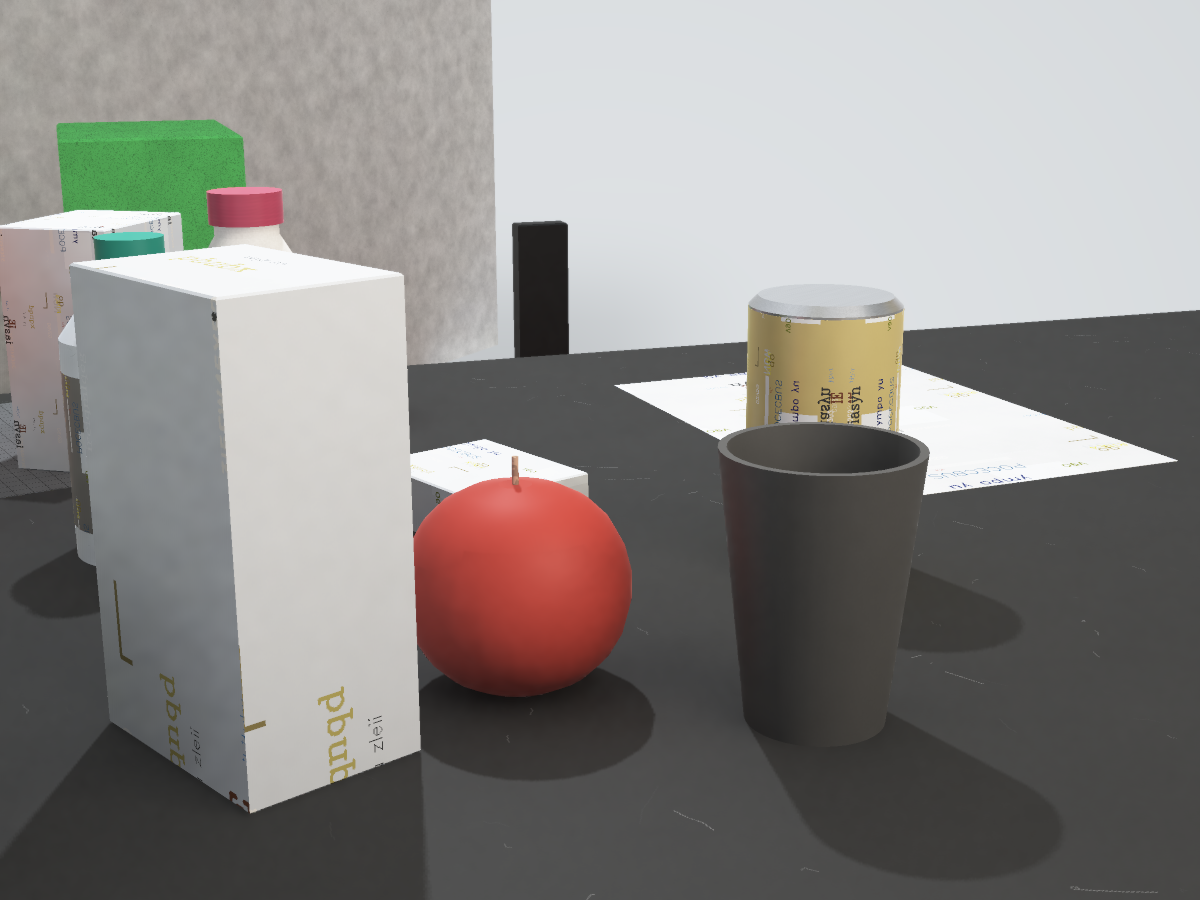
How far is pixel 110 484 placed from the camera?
1.733 feet

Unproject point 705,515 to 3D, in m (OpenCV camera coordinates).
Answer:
(0.052, 0.032, 0.794)

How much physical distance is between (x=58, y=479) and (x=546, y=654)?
41.4 centimetres

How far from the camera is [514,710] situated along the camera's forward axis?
1.876ft

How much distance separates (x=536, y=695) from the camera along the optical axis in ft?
1.917

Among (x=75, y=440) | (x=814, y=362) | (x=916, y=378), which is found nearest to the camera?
(x=814, y=362)

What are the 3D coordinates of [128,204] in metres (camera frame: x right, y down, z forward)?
(-0.714, -0.372, 2.446)

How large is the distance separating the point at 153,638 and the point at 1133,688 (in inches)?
13.63

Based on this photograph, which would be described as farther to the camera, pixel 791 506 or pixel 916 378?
pixel 916 378

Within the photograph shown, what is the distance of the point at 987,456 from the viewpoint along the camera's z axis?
0.898 meters

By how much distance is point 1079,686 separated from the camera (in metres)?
0.590

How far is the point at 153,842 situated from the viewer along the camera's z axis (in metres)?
0.481

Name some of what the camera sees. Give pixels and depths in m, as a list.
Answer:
- cup (819, 572): 0.519 m

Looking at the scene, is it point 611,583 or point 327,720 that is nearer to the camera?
point 327,720

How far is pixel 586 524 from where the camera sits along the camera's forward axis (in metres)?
0.562

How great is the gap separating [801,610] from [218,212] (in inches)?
11.29

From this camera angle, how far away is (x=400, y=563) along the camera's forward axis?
1.701 feet

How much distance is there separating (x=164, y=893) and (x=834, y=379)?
341 millimetres
